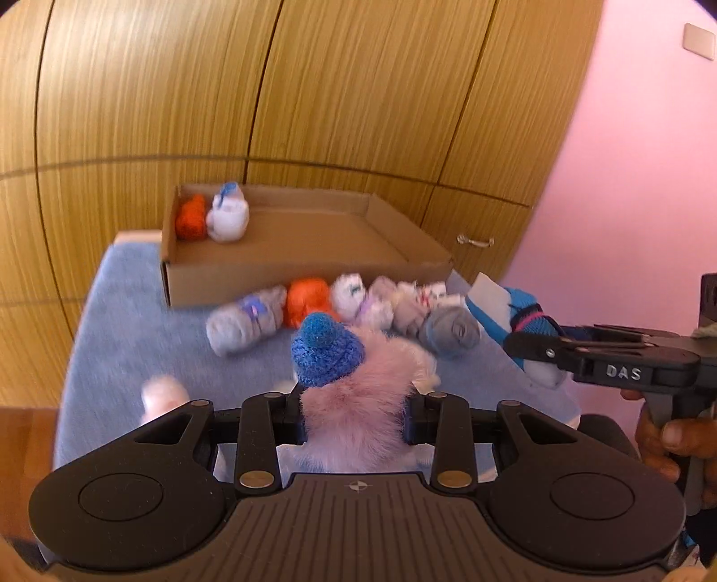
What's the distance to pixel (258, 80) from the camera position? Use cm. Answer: ~41 cm
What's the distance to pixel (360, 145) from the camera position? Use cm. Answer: ~49 cm
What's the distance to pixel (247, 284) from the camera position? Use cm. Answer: ~31 cm
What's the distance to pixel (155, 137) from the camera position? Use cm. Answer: ~44 cm
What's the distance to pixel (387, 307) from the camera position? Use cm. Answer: ~32 cm
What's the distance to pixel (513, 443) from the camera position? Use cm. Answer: ~7 cm
